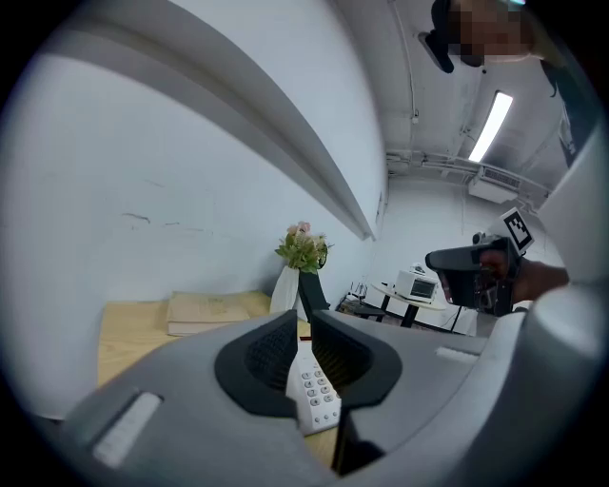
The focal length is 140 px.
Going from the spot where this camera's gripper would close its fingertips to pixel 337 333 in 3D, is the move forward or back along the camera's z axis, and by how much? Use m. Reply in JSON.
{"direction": "back", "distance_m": 0.036}

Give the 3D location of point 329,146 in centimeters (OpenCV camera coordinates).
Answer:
(13.3, -49.7, 65.8)

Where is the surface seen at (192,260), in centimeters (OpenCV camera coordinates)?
(-38.3, 6.3, 42.3)

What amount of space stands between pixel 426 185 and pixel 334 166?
3654 mm

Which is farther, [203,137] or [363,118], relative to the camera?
[363,118]

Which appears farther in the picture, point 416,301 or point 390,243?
point 390,243

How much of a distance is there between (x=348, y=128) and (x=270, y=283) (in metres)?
1.13

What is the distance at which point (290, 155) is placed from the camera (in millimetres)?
691

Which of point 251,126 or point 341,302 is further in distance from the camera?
point 341,302

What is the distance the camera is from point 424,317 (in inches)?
98.03

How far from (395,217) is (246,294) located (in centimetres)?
359.2

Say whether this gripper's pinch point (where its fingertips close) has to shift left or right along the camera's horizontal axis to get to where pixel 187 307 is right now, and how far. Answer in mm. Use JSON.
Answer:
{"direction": "left", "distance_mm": 336}

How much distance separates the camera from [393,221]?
10.214 feet

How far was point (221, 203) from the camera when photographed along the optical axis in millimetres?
472

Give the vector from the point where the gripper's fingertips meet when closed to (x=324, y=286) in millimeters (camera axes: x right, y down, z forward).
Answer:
(201, 414, 1348)

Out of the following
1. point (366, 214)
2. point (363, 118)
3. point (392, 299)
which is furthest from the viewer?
point (392, 299)

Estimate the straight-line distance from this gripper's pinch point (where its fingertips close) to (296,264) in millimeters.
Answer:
335

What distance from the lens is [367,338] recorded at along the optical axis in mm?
63

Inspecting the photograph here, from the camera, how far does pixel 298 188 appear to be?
31.68 inches

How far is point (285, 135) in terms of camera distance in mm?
601

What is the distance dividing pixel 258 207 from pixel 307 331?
549mm

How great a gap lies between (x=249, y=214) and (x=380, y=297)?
334.2 cm

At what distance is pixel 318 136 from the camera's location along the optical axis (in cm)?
56.3

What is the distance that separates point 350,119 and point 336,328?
1234 millimetres

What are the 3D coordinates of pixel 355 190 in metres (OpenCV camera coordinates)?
(0.431, -0.431, 1.133)

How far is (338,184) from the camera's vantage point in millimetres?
999

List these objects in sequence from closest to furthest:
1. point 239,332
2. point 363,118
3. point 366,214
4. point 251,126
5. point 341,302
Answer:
point 239,332 → point 251,126 → point 363,118 → point 366,214 → point 341,302
